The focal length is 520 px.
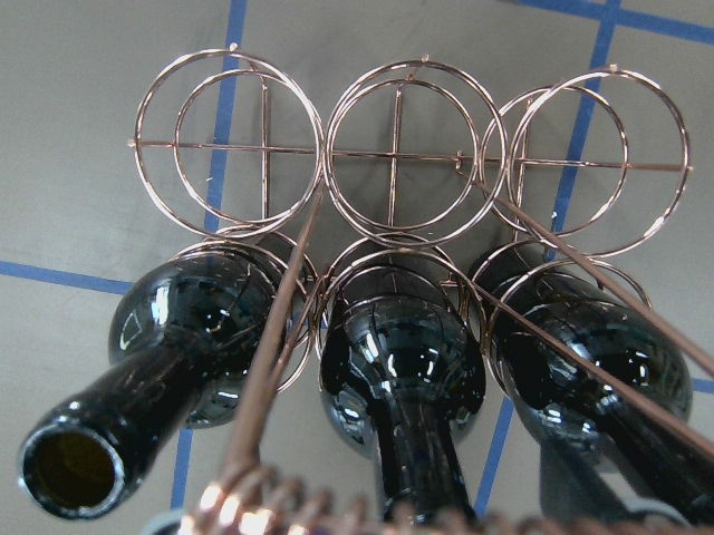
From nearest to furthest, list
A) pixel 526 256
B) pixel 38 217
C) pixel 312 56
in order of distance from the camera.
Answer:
pixel 526 256
pixel 312 56
pixel 38 217

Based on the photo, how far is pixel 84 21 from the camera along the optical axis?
332mm

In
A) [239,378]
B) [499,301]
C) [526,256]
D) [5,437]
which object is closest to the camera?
[239,378]

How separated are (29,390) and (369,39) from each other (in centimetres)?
35.8

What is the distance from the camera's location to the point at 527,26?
33.3 centimetres

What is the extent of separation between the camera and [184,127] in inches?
13.68

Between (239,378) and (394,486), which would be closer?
(394,486)

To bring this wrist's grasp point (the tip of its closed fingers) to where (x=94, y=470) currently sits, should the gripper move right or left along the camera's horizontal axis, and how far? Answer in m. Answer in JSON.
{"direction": "left", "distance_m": 0.076}

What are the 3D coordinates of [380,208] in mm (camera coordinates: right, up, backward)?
(12, 39, -360)

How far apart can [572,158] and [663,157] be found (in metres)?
0.06

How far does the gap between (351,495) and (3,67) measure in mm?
395

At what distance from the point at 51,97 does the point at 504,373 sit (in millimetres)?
335

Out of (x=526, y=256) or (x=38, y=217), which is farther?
(x=38, y=217)

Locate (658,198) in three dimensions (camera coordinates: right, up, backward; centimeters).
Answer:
(20.6, 4.6, -36.0)

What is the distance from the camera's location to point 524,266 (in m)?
0.29

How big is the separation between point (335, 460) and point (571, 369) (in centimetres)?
24.6

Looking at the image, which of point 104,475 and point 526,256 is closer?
point 104,475

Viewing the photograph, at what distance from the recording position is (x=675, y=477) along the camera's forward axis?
0.15 meters

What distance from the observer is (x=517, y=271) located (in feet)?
0.95

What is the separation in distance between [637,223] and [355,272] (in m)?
0.22

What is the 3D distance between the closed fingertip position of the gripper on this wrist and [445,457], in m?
0.02

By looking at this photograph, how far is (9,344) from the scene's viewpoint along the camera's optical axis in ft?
1.25

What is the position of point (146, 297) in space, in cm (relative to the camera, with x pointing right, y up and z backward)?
(-8.6, -1.3, -20.5)

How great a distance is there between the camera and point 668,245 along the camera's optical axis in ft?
1.20

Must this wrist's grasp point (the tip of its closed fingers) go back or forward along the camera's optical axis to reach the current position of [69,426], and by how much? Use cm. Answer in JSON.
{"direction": "back", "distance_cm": 4.2}

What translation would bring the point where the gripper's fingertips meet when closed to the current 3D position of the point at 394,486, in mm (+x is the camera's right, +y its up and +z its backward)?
(-2, -1, 19)

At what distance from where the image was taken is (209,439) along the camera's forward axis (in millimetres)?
399
